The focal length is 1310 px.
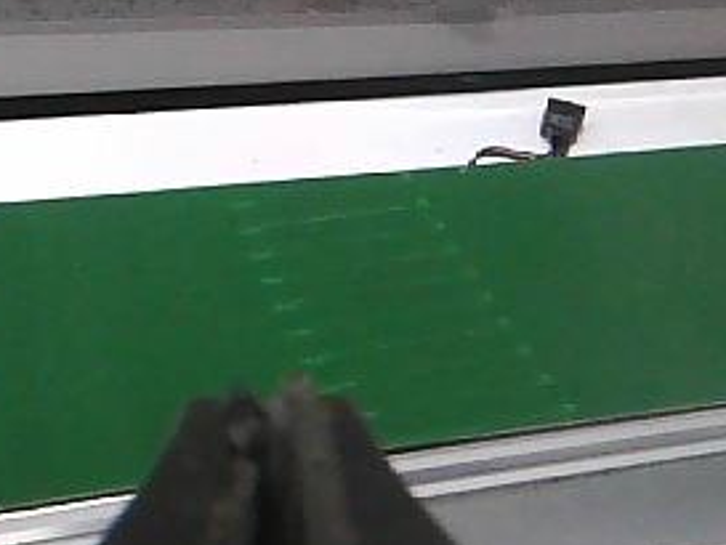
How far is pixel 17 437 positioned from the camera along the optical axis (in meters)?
0.389

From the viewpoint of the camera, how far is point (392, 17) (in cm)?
70.1

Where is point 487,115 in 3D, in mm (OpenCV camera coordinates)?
(69, -87, 725)

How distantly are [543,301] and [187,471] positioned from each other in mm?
398

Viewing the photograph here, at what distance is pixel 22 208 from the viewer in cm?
48.1

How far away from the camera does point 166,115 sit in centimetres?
68.2

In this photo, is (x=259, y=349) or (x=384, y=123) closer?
(x=259, y=349)

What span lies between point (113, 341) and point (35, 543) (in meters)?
0.078

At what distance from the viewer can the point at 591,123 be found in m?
0.730

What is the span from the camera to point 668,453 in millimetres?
451

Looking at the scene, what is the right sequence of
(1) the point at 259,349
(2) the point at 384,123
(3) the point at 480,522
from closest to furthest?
(1) the point at 259,349 → (3) the point at 480,522 → (2) the point at 384,123

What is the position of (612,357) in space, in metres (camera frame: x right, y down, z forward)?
(0.086, 0.029, 0.466)

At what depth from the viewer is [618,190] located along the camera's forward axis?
55.6 cm

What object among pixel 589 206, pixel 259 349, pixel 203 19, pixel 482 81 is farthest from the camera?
pixel 482 81

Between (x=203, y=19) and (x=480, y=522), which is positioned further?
(x=203, y=19)

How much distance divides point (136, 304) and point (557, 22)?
0.382 metres

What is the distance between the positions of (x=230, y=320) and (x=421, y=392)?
0.228 ft

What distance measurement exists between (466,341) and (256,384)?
0.079 m

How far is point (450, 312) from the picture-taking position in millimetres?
471

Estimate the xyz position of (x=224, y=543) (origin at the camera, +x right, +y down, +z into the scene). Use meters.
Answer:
(-0.009, 0.018, 0.086)

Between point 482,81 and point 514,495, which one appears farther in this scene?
point 482,81

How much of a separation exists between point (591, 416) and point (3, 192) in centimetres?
30.5

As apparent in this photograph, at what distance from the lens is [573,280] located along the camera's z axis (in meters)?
0.500
